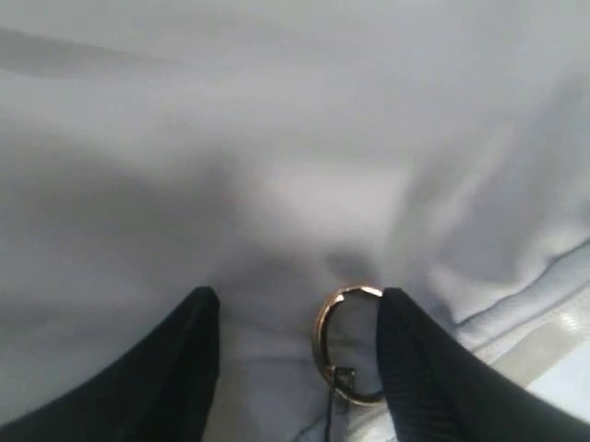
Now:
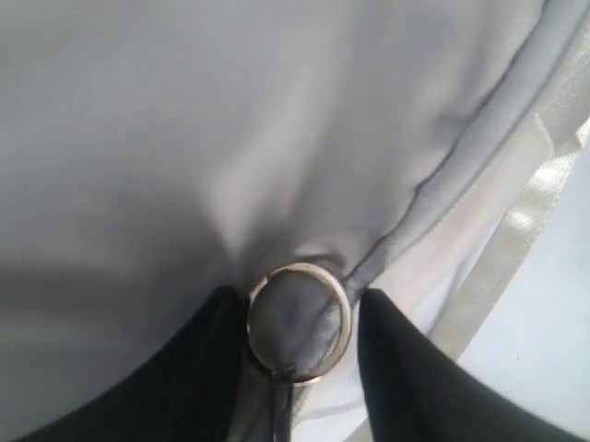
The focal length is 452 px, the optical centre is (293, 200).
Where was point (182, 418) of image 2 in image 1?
on the gripper
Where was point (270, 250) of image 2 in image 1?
[359, 269]
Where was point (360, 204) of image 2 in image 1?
[448, 258]
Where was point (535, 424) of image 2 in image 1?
on the gripper
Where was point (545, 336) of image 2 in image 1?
out of view
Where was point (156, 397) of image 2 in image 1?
on the gripper
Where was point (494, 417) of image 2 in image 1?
on the gripper
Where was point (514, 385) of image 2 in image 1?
out of view
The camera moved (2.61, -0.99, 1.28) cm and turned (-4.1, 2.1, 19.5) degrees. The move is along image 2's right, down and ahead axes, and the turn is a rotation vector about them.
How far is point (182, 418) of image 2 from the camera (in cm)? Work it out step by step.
Same point in image 1: it moves with the camera, so can't triangulate
Depth ~ 6.6 cm
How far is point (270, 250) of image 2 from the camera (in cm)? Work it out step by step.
Same point in image 1: (359, 269)
Lens distortion: small
Corrected for the turn = (359, 269) rotated by (4.1, -2.1, -19.5) degrees = (356, 214)
Shift in x = 356 - 270 = 86 px
Pixels from centre = 356 - 293 = 63 px
Depth = (focal length * move right - pixels from centre * move ahead) / shift = (452 * 2.61 - 63 * 1.28) / 86 = (1179.72 - 80.64) / 86 = 1099.08 / 86 = 12.8 cm
